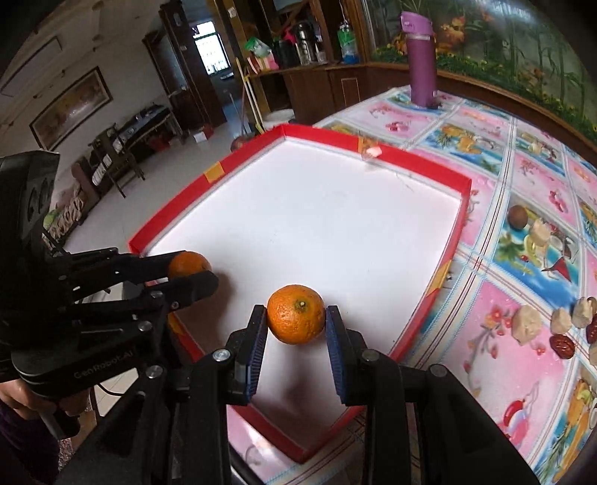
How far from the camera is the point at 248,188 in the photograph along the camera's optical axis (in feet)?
0.82

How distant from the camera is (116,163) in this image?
217.5 centimetres

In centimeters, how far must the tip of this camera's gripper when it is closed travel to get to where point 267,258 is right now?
6.8

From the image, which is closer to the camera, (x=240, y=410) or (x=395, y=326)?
(x=240, y=410)

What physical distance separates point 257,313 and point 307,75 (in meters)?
1.56

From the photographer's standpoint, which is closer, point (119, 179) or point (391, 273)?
point (391, 273)

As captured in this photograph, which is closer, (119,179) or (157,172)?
(157,172)

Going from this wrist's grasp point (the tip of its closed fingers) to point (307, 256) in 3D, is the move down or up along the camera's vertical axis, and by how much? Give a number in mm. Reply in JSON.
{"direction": "up", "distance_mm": 33}

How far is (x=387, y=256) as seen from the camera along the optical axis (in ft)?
0.54

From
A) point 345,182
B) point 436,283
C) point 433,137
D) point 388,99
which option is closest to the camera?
point 436,283

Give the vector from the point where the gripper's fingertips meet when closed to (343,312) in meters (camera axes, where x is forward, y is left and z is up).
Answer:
(0.016, -0.030, -0.003)

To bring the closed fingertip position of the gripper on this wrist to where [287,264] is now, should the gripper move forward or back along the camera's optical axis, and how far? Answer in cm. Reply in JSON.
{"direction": "forward", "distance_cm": 4.8}

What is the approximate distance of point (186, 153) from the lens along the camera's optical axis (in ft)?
8.51

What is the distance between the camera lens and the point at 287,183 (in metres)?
0.24

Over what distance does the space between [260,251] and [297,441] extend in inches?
5.74

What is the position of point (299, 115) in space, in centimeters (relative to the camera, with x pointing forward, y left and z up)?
(150.7, -2.3, 102.5)

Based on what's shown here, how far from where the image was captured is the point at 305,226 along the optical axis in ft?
0.65

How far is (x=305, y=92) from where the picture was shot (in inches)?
50.72

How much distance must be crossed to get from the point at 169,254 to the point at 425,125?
403 mm

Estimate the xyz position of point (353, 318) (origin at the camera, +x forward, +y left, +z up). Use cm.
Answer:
(14.2, -3.7, -4.3)

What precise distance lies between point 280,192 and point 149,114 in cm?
377.5

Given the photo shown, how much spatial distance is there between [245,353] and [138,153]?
4.24 metres

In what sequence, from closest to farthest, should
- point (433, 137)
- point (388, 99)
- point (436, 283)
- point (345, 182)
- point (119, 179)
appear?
point (436, 283)
point (345, 182)
point (433, 137)
point (388, 99)
point (119, 179)

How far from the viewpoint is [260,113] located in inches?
70.83

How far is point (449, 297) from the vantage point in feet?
0.44

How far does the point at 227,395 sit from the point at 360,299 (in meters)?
0.11

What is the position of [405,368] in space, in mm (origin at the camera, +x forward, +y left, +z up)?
(69, -40, -42)
